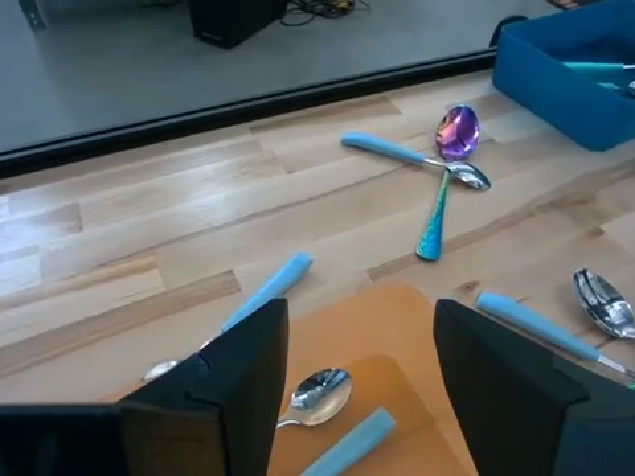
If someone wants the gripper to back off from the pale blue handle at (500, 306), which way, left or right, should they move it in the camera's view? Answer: left
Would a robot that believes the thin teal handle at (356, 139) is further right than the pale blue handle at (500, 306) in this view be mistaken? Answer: yes
